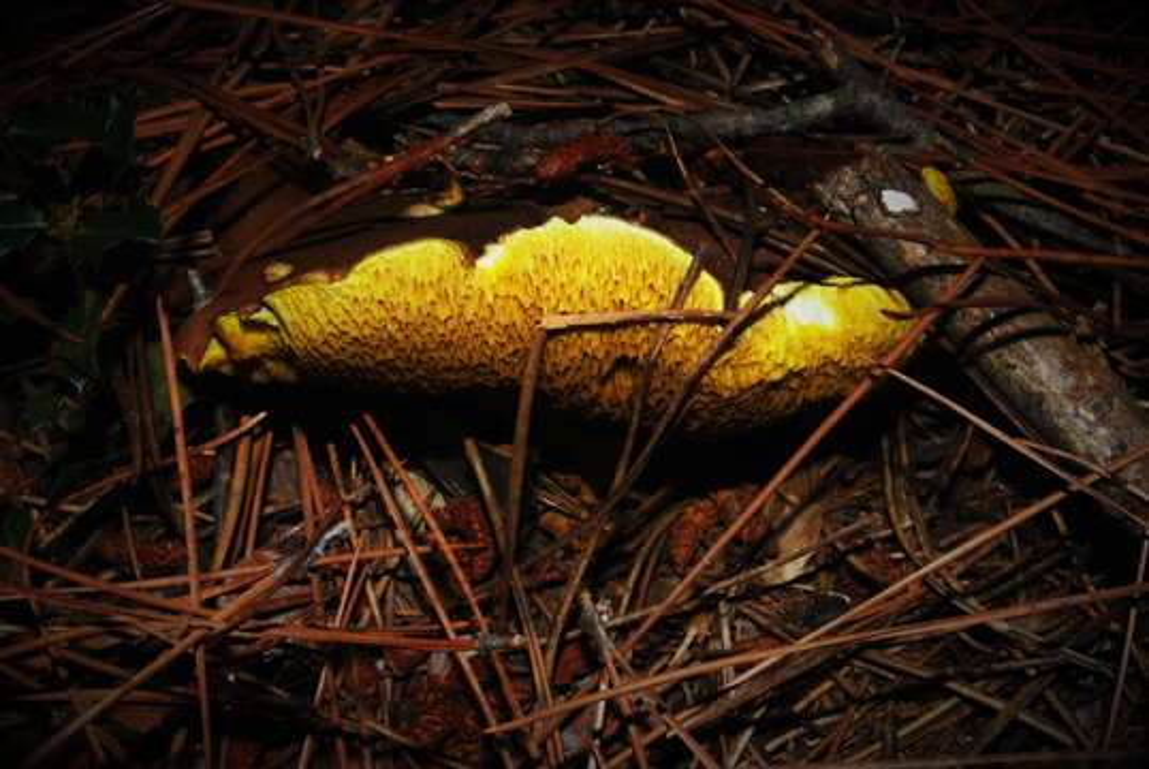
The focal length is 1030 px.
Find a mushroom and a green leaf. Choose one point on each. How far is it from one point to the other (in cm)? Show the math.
Mushroom: pixel (534, 280), depth ≈ 14.1 cm
Green leaf: pixel (120, 227), depth ≈ 15.7 cm
Difference in the image plane ≈ 6.5 cm
Depth difference = 15.7 - 14.1 = 1.6 cm
Straight-line distance = sqrt(difference in the image plane^2 + depth difference^2) = sqrt(6.5^2 + 1.6^2) = 6.7 cm
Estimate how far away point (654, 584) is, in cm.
19.1
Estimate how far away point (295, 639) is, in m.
0.17
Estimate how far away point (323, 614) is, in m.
0.18
